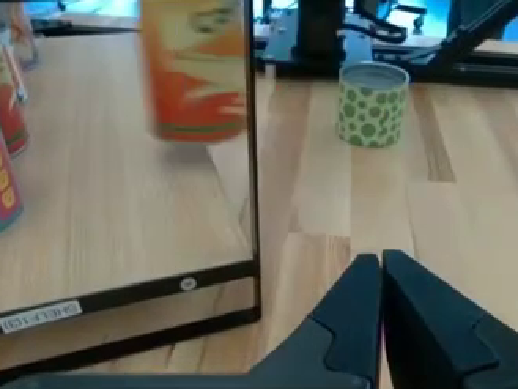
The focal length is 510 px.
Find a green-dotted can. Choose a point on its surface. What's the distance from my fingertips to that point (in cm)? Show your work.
Where the fingertips would meet: pixel (378, 273), depth ≈ 11.0 cm
Green-dotted can: pixel (373, 106), depth ≈ 44.1 cm
Ahead = object depth − fingertip depth = 44.1 − 11.0 = 33.1 cm
Right of the fingertips ≈ 2.7 cm
Down from the fingertips ≈ -8.6 cm
Distance = √(ahead² + right² + down²) = √(33.1² + 2.7² + (-8.6)²) = 34.3 cm
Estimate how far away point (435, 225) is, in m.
0.373
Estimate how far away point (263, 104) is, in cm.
52.2
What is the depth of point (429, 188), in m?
0.412
